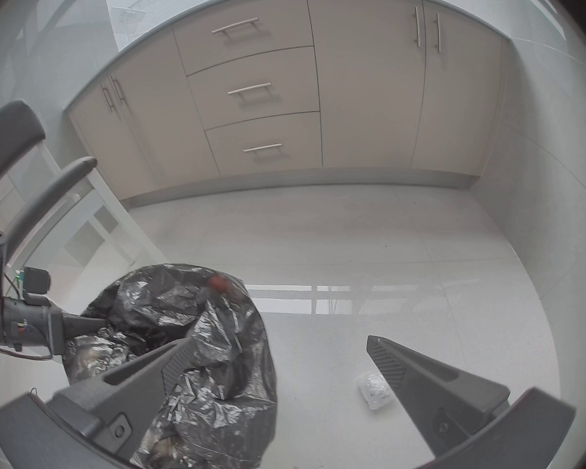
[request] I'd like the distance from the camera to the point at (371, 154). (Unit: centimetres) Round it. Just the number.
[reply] 68
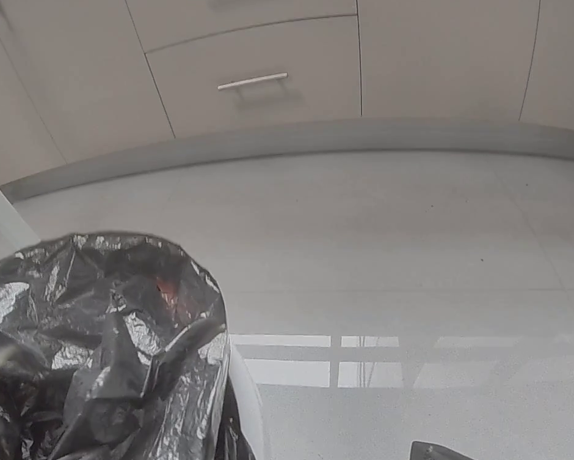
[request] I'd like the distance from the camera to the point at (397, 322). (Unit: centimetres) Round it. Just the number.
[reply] 44
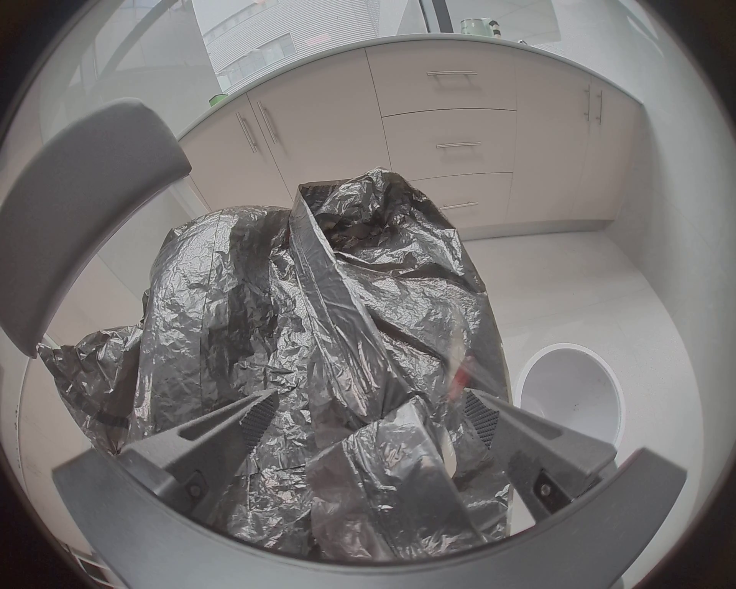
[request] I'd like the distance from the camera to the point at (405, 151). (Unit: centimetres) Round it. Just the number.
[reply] 55
